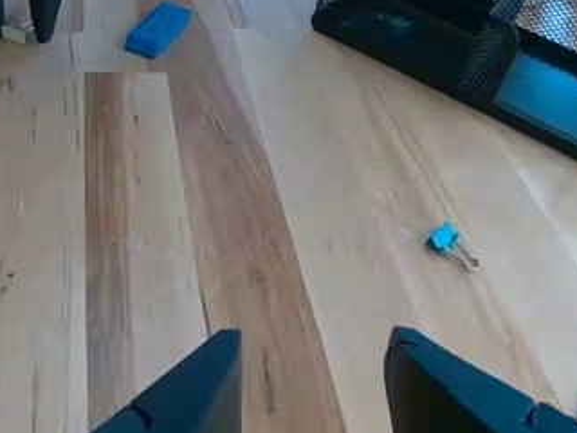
How far back from the lens is point <549, 289>? Answer in a sentence. Answer: Point <549, 289> sits about 10.5 in away.
What's the z-distance of point <29, 233> from the camera? Tell me briefly. Answer: About 9.4 in from the camera.
How far back from the lens is point <293, 101>? Tell me briefly. Answer: 13.0 in, roughly.
please estimate depth for point <150, 320>
Tell me briefly. Answer: About 8.7 in from the camera.
